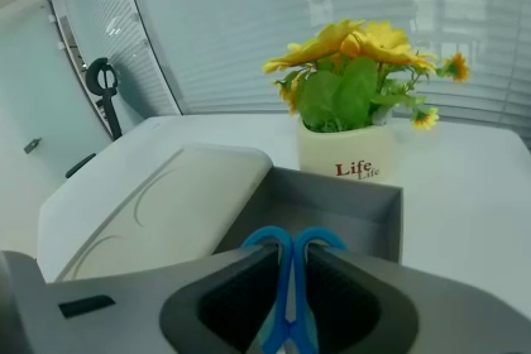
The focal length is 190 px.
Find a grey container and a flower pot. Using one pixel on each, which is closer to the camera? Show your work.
Grey container: pixel (372, 214), depth ≈ 16.7 cm
Flower pot: pixel (347, 159), depth ≈ 18.8 cm
Compare the depths: 16.7 < 18.8
Answer: grey container
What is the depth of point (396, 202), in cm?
13.8
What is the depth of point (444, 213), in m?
0.16
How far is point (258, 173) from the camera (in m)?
0.17
